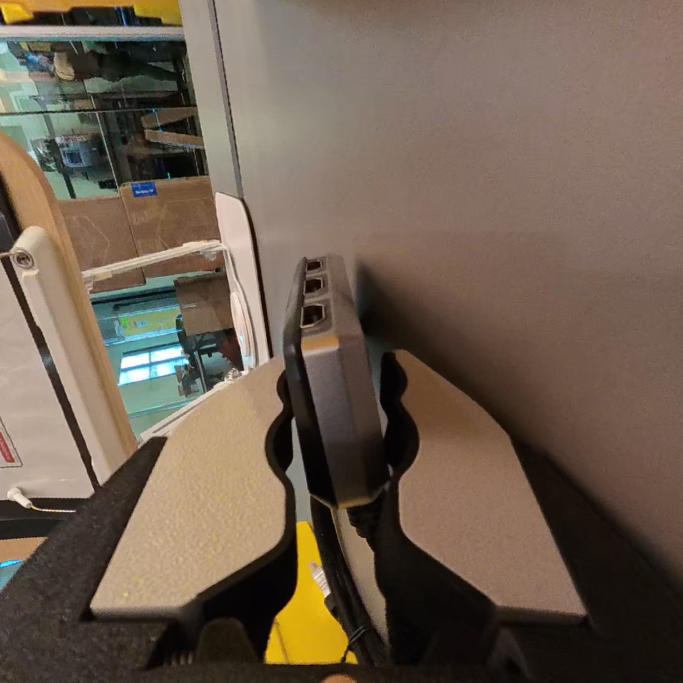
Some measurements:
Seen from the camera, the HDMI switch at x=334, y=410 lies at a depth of 90 millimeters.
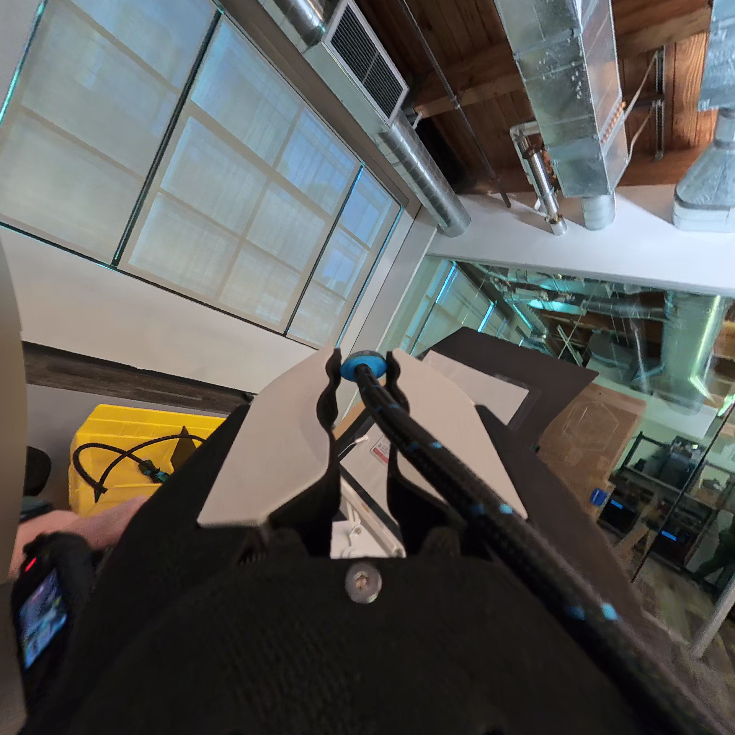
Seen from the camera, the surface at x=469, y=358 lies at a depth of 616 millimeters.
